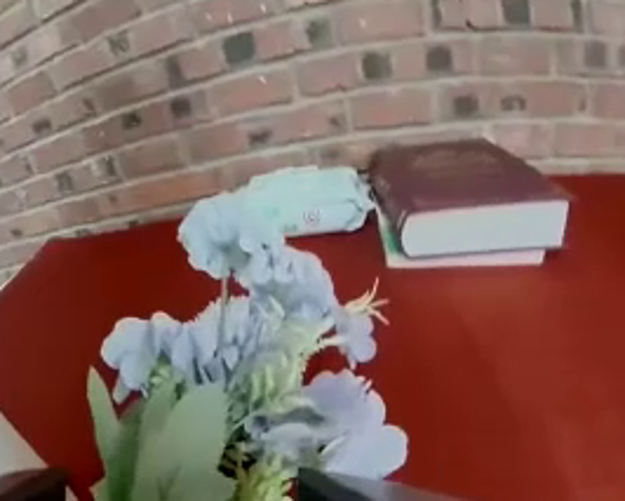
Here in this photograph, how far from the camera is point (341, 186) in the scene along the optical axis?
1.426 ft

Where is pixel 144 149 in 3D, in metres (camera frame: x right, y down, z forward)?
(-0.255, -0.170, 0.520)

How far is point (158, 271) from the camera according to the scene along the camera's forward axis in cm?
41.3

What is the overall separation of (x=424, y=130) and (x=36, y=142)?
0.63 metres

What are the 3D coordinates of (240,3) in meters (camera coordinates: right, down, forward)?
(-0.071, -0.332, 0.438)

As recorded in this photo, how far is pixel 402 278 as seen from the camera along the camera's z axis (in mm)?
339

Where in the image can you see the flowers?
[236, 389]

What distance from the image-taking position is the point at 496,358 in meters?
0.25

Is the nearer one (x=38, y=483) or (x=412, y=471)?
(x=38, y=483)

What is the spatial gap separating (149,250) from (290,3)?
1.278 feet

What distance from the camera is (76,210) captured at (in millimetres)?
562

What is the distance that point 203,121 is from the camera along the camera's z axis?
50.8 centimetres

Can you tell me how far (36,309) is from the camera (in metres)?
0.36

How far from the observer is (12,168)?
0.51 meters

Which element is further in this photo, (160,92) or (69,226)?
(69,226)

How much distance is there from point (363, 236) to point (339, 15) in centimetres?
29.1

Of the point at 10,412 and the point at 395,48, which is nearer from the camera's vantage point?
the point at 10,412

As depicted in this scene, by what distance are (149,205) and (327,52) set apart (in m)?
0.36
